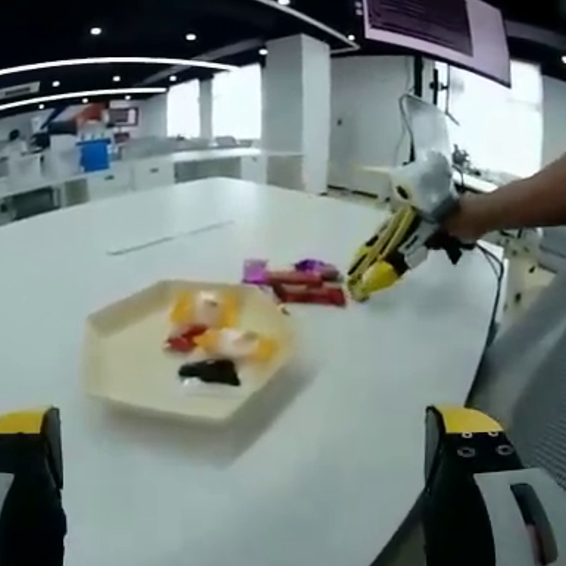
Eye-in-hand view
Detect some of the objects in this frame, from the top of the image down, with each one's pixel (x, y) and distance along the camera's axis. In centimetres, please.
- monitor screen: [116, 116]; 456.7 cm
- blue box: [94, 153]; 220.8 cm
- purple wrapped snack: [325, 269]; 44.9 cm
- purple wrapped snack: [255, 272]; 44.4 cm
- red snack bar: [272, 277]; 43.8 cm
- red snack bar: [334, 296]; 39.4 cm
- yellow wrapped snack: [212, 310]; 33.3 cm
- yellow wrapped snack: [235, 344]; 28.4 cm
- beige hexagonal tray: [125, 365]; 27.7 cm
- black wrapped candy: [218, 371]; 26.1 cm

